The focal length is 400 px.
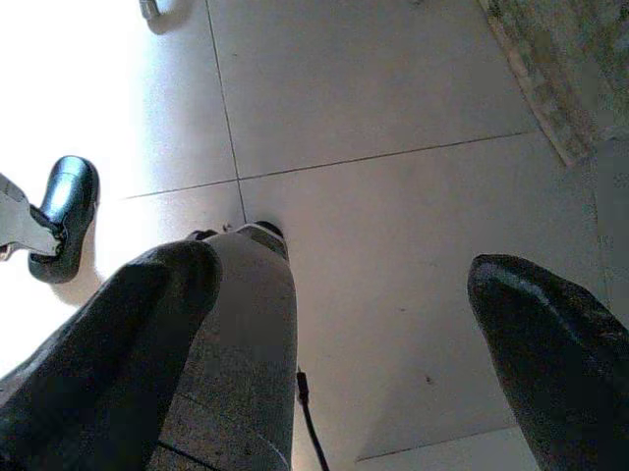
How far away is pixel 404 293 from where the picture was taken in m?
0.63

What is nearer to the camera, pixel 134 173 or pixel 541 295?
pixel 541 295

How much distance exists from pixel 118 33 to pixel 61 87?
0.12 meters

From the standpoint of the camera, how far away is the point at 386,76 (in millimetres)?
604

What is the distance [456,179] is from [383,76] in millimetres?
194

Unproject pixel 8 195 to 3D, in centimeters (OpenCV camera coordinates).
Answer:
(-32.9, -3.8, 42.6)

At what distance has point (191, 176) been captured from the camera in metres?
0.60

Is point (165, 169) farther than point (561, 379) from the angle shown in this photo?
Yes

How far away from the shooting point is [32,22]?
575 millimetres

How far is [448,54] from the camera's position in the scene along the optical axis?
61.2cm

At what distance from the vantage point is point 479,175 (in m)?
0.62

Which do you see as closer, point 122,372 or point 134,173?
point 122,372

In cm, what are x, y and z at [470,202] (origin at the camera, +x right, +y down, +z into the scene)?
(24.5, -4.5, 62.5)

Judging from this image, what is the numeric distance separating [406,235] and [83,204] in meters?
0.48

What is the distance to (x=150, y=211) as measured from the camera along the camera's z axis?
596mm

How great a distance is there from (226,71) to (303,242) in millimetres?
280

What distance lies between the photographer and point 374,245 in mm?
619

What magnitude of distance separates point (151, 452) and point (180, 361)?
1.7cm

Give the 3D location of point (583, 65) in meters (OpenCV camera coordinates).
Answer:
(0.425, -0.262, 0.628)

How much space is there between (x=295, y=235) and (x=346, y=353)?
206 millimetres

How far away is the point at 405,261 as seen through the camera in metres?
0.62
